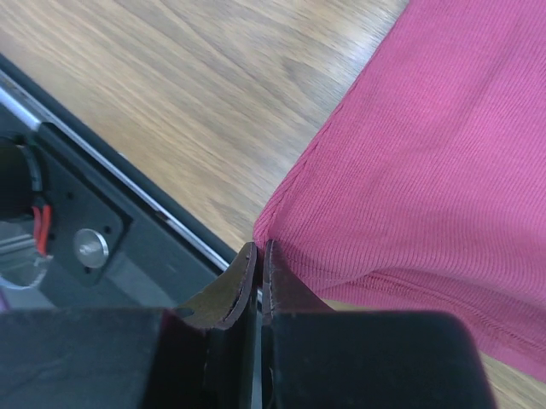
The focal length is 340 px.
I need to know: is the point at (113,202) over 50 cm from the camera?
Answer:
no
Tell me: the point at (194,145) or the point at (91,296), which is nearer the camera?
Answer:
the point at (194,145)
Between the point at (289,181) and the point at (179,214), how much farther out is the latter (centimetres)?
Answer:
6.2 cm
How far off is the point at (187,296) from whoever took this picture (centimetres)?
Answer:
23.4 cm
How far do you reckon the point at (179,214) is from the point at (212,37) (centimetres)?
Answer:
11.3 cm
